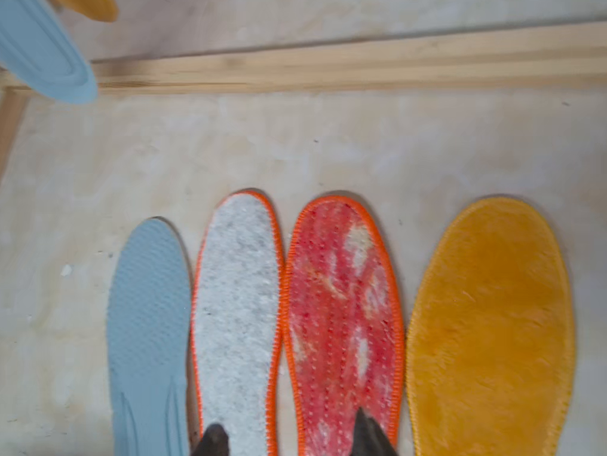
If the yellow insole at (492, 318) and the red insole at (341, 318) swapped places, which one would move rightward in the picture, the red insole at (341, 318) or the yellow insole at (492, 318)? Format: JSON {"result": "the red insole"}
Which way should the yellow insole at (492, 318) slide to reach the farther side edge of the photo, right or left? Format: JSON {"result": "left"}
